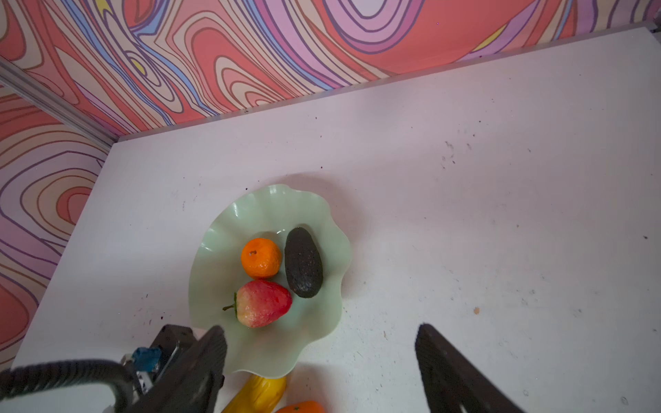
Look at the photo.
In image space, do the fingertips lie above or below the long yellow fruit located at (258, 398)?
above
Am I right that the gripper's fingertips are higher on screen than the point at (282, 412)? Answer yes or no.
yes
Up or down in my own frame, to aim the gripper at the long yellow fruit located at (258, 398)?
down
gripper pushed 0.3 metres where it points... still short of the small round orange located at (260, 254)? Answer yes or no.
no
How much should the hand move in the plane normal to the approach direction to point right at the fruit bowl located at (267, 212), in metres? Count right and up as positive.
-0.079, -0.089
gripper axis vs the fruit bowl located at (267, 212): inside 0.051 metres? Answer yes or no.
no
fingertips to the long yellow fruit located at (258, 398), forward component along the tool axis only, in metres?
0.083
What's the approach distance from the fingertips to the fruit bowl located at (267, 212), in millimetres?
263
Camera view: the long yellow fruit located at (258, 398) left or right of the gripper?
left
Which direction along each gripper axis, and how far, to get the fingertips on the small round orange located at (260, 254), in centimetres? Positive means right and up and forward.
-8.1, -12.1, 20.5
